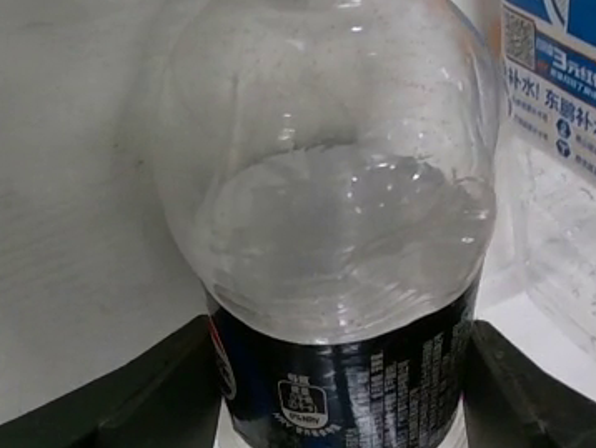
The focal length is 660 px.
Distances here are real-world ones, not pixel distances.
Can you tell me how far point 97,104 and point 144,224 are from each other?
0.094 ft

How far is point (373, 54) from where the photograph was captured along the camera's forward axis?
94mm

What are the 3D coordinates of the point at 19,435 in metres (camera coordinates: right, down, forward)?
(-0.034, 0.026, 0.083)

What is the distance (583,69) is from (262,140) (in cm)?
6.5

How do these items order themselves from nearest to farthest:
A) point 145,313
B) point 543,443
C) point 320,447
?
point 543,443
point 320,447
point 145,313

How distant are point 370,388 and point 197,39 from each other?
64 mm

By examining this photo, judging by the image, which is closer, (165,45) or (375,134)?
(375,134)

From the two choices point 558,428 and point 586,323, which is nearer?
point 558,428

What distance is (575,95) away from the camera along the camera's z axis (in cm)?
12.6

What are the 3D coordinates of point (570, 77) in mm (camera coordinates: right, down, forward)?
(53, -29, 125)

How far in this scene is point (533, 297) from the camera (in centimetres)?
21.1

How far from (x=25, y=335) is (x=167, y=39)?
7.1 centimetres

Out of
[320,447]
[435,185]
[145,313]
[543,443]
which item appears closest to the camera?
[543,443]

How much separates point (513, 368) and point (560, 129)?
57 millimetres

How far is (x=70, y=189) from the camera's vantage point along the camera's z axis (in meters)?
0.131

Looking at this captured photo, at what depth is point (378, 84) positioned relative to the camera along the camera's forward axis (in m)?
0.094

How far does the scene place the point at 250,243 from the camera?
0.101 metres

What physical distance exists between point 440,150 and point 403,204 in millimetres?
10

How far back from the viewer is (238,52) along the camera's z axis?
0.097m

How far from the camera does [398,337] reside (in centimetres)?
10.8

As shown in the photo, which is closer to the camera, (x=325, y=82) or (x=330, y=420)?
(x=325, y=82)

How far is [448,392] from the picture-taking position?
12.4 cm

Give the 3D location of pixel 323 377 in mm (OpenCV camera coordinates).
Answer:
(5, 26, 110)
